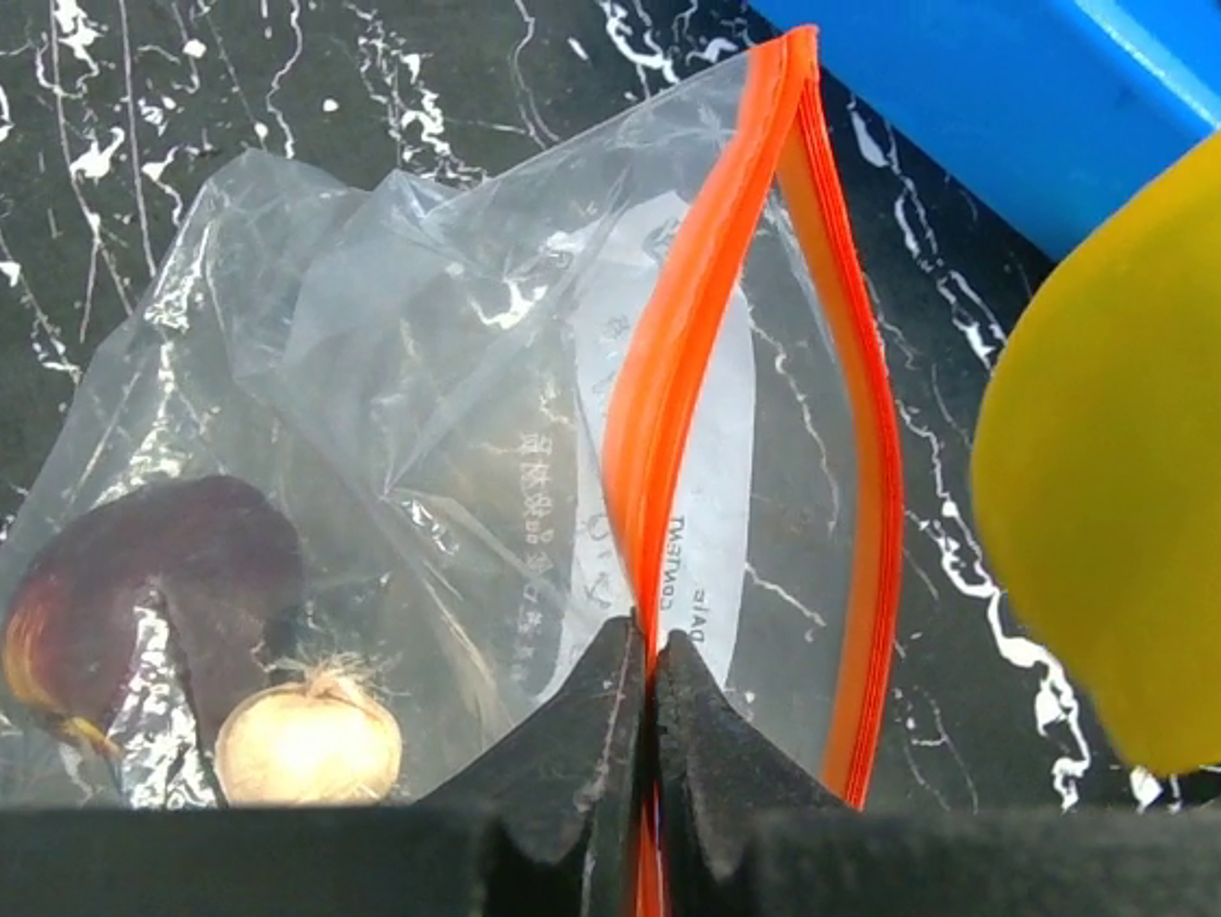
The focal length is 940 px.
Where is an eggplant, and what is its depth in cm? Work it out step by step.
Position in the image: (181, 548)
Endpoints: (51, 728), (265, 497)
Apparent size = sqrt((265 - 51)**2 + (728 - 497)**2) = 315 px
Real size ~ 9.8 cm
Distance from the camera = focal length * real size / apparent size = 940 * 9.8 / 315 = 29.2 cm
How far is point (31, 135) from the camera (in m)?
0.311
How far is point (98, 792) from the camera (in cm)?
29.8
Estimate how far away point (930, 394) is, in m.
0.408
